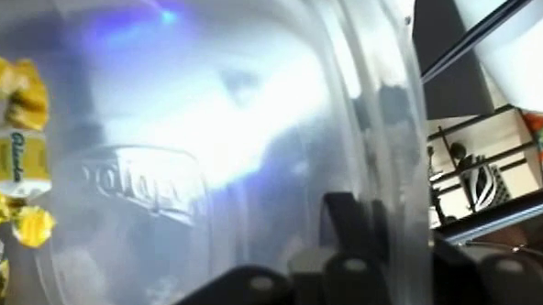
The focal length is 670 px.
Q: how far away is pixel (168, 167) from the camera in this shot
No need to be exact. Spell it out.
A: twenty-two centimetres
Q: What distance is pixel (192, 187) from the camera at? No need to be exact. Spell it out.
A: twenty-two centimetres
Q: Pixel (218, 53) or pixel (406, 263), which one's closer?
A: pixel (406, 263)
Q: pixel (291, 117) further than 8.6 centimetres from cam
A: yes
Q: Q: distance between pixel (275, 153) and pixel (192, 187)? No need to be exact. Spell it out.
A: three centimetres
Q: How much is the distance from pixel (186, 66) to pixel (168, 167)? No need to be exact. Spell it out.
A: three centimetres
